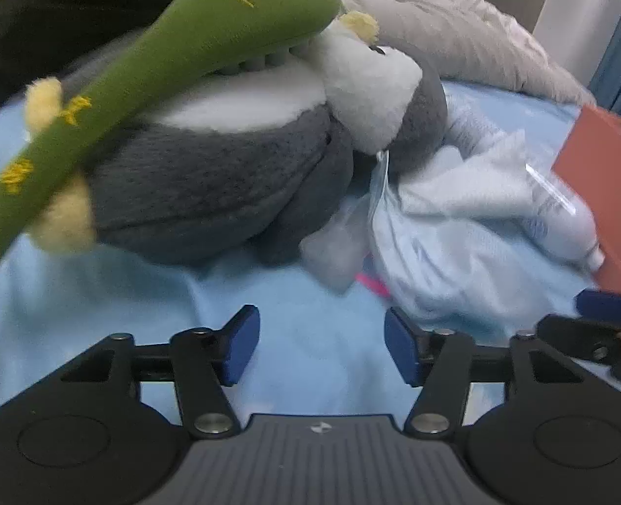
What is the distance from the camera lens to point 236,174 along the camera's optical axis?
166 mm

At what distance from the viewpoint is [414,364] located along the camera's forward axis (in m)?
0.100

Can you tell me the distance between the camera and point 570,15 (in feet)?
4.118

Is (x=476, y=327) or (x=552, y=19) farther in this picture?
(x=552, y=19)

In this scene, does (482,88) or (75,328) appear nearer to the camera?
(75,328)

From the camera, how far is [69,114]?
0.401 ft

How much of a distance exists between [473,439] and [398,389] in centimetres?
12.6

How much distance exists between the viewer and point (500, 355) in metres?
0.090

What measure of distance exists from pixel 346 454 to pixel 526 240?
11.43 inches

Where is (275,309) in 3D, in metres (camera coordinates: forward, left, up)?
(0.194, 0.019, -0.030)

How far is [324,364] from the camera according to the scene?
178mm

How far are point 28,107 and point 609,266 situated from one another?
46.9 centimetres

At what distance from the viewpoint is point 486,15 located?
2.740ft

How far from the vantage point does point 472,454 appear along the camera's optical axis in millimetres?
51

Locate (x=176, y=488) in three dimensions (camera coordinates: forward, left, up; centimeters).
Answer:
(4.6, 2.1, -3.7)

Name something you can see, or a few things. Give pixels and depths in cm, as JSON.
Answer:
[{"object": "long green plush stick", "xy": [138, 68], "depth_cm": 13.7}, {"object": "crumpled face mask", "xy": [442, 259], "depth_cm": 21.4}, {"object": "blue bed sheet", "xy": [319, 328], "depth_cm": 19.2}]

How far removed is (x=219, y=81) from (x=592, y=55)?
2.427 m

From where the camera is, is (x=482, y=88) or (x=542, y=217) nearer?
(x=542, y=217)
